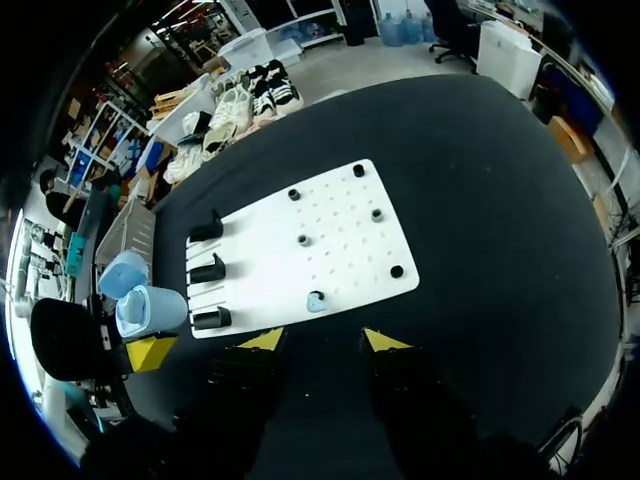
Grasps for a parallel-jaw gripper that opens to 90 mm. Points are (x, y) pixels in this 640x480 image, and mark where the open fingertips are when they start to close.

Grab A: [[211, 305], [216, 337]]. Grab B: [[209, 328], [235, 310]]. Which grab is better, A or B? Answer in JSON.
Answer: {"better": "A", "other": "finger_hits_object"}

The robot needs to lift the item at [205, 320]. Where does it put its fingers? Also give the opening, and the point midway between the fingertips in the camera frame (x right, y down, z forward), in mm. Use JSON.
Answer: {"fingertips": [[215, 303], [222, 337]], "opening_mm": 44, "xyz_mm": [-130, 86, 227]}

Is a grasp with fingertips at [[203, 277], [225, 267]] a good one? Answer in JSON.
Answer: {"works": false, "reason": "too_narrow"}

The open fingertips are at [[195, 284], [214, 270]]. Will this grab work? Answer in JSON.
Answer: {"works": false, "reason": "finger_hits_object"}

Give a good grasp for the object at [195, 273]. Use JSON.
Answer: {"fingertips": [[212, 259], [216, 289]]}

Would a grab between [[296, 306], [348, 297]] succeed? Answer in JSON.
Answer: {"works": true}

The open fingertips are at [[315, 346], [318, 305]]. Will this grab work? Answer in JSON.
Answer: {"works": false, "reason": "finger_hits_object"}

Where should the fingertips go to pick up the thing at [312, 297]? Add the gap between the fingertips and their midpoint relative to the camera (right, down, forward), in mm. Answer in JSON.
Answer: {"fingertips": [[320, 322], [324, 280]], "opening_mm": 41, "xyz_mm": [-2, 49, 198]}

